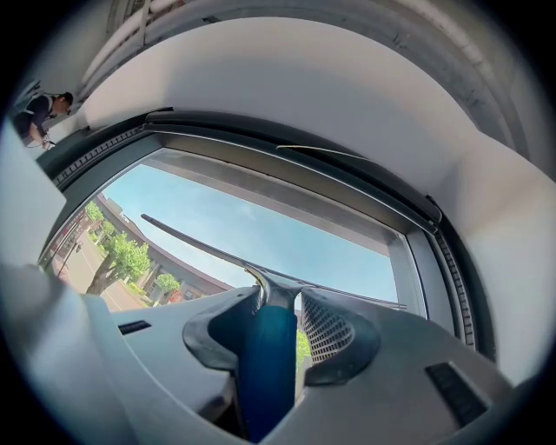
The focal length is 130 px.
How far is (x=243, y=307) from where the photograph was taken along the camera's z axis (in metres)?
0.079

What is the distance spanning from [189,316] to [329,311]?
7.9 cm

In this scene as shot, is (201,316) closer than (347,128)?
Yes

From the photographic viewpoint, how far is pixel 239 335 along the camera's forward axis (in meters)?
0.074

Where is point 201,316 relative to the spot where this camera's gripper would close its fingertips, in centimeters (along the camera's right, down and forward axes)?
(-3.4, -0.5, -5.2)

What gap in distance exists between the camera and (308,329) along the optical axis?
0.091 meters

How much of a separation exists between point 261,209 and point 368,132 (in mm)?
283

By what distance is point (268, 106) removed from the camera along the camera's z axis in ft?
0.707

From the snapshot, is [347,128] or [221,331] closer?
[221,331]

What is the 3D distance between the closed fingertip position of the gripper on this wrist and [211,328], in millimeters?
61

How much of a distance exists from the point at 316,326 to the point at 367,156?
31.1 cm

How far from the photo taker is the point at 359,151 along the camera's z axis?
0.764 feet

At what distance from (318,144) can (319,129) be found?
0.035 meters

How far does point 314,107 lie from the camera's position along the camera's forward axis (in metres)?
0.199

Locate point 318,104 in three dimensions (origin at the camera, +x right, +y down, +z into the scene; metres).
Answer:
(0.070, -0.228, 0.194)

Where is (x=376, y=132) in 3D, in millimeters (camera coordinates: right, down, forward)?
(188, -183, 196)

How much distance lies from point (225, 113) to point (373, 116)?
31.5 centimetres

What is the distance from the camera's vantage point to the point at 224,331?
2.44 inches

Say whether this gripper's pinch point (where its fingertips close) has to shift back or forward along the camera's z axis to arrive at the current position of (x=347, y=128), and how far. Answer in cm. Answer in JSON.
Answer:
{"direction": "forward", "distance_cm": 10.3}

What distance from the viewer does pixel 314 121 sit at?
218mm

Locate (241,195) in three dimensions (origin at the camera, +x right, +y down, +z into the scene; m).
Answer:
(-0.097, -0.072, 0.306)

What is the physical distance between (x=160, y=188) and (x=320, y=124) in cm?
43.5

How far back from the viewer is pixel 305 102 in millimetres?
197
